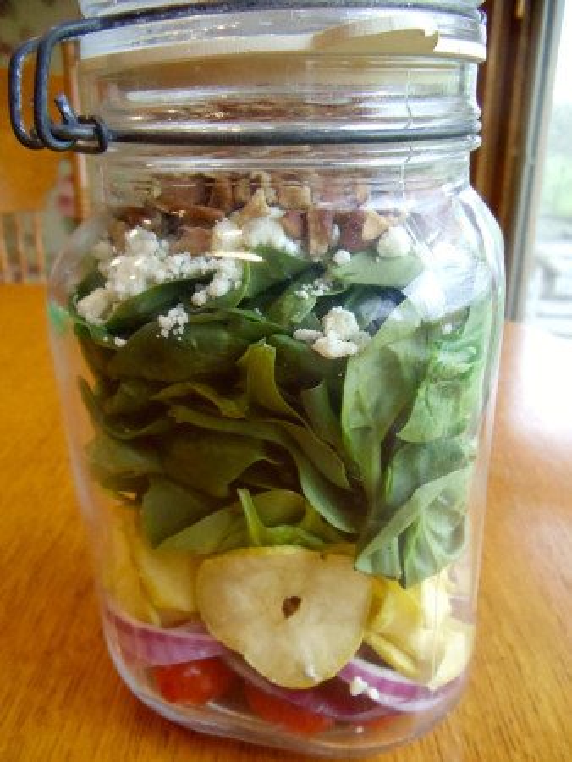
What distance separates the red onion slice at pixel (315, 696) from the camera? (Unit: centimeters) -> 31.1 cm
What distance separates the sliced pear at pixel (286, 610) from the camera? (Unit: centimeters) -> 30.3 cm
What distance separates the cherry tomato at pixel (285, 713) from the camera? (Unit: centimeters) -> 31.2 cm
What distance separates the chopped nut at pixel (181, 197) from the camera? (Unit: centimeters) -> 30.6 cm
